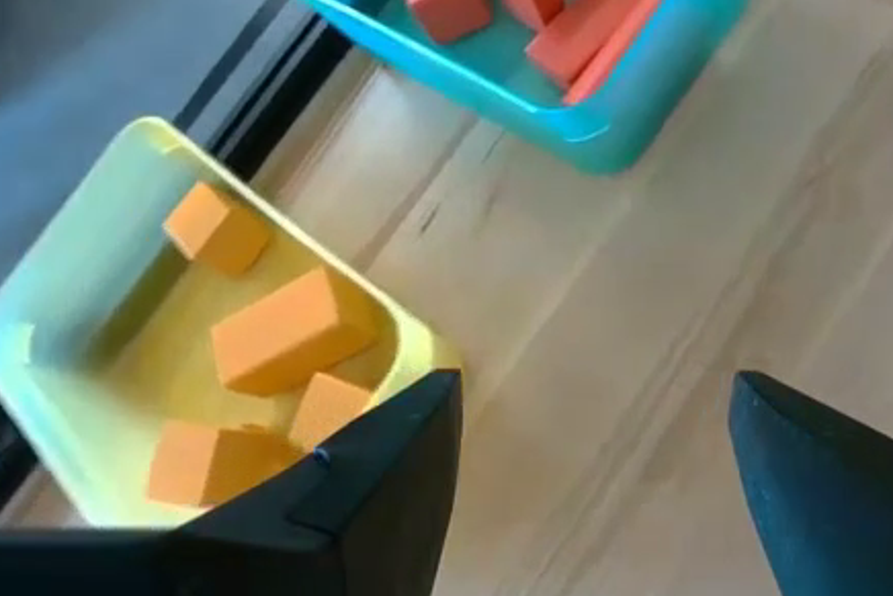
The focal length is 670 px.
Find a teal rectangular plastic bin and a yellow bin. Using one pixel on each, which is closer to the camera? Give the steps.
Teal rectangular plastic bin: at (691, 19), depth ≈ 23.7 cm
Yellow bin: at (95, 363), depth ≈ 32.3 cm
Compare the depths: 23.7 < 32.3
Answer: teal rectangular plastic bin
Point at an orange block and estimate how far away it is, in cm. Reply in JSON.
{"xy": [218, 232], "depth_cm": 30.0}
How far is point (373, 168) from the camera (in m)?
0.319
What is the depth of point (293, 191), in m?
0.332
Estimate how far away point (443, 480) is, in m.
0.091
